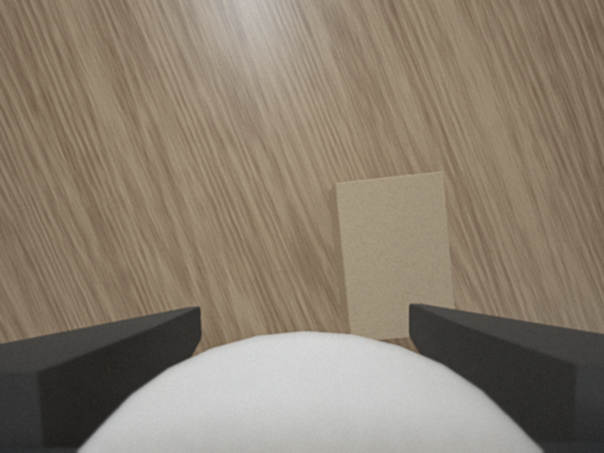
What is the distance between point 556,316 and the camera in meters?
0.252

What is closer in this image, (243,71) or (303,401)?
(303,401)

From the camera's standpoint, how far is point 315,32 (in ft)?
0.816

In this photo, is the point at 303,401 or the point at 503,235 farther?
the point at 503,235

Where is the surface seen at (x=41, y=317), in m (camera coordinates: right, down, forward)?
(-0.266, 0.093, 0.269)

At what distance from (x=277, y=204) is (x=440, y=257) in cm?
14.7

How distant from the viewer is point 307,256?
0.258m

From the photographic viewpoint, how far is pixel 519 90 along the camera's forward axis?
245 mm

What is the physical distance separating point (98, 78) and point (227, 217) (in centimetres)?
18.4

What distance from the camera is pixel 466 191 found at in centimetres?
25.0

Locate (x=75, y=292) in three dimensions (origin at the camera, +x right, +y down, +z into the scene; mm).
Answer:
(-229, 66, 267)

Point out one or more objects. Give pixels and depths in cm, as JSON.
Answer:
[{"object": "box", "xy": [390, 251], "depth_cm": 18.3}]

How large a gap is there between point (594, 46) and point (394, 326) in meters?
0.314

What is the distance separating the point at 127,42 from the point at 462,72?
320 mm

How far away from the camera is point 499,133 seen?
0.247 meters

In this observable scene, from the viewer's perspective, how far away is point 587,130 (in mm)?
244

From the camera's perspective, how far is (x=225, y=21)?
251 millimetres
